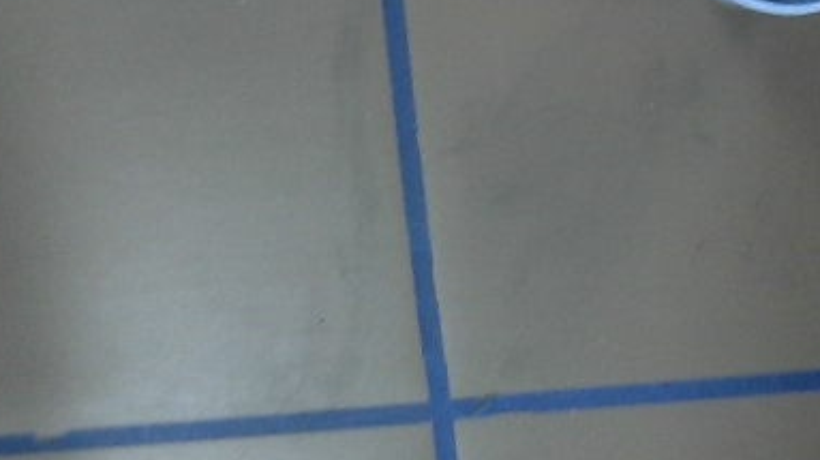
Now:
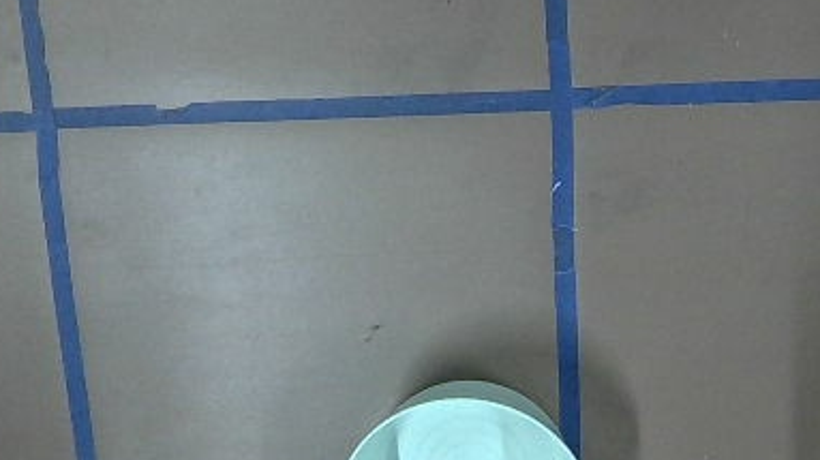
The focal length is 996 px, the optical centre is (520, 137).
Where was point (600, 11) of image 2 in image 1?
[474, 323]
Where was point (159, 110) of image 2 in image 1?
[38, 438]
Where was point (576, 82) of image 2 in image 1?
[456, 393]
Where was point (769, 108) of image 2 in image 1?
[653, 410]
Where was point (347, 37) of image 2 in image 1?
[222, 359]
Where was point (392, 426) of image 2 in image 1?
out of view
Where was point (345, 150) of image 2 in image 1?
out of view
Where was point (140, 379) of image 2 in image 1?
out of view
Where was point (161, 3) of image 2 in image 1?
[36, 333]
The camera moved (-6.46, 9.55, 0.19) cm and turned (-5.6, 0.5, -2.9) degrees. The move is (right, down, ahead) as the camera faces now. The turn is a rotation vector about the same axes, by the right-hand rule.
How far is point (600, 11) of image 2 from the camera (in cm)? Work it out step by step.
Match in image 1: (474, 323)
Lens distortion: small
Corrected for the turn = (474, 323) rotated by (5.6, -0.5, 2.9) degrees = (459, 221)
Shift in y = 221 − 11 = 210 px
Pixels from centre = 221 − 137 = 84 px
Depth = (focal length × move down − pixels from centre × move ahead) ÷ shift = (996 × 9.55 − 84 × 0.19) ÷ 210 = (9511.8 − 15.96) ÷ 210 = 9495.84 ÷ 210 = 45.2 cm
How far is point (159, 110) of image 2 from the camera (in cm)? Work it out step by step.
Match in image 1: (38, 438)
Lens distortion: small
Corrected for the turn = (38, 438) rotated by (5.6, -0.5, 2.9) degrees = (27, 311)
Shift in y = 311 − 110 = 201 px
Pixels from centre = 311 − 137 = 174 px
Depth = (focal length × move down − pixels from centre × move ahead) ÷ shift = (996 × 9.55 − 174 × 0.19) ÷ 201 = (9511.8 − 33.06) ÷ 201 = 9478.74 ÷ 201 = 47.2 cm
